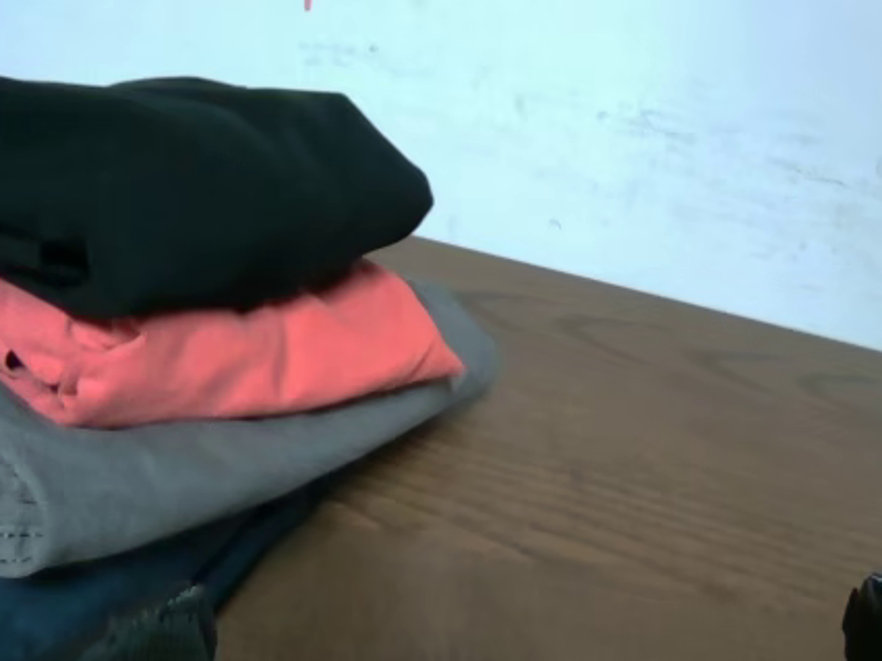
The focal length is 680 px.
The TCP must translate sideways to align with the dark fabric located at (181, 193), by 103 mm left.
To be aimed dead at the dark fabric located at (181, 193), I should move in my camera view up.
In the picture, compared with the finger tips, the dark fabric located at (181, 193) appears higher.
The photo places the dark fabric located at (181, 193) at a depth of 197 mm.
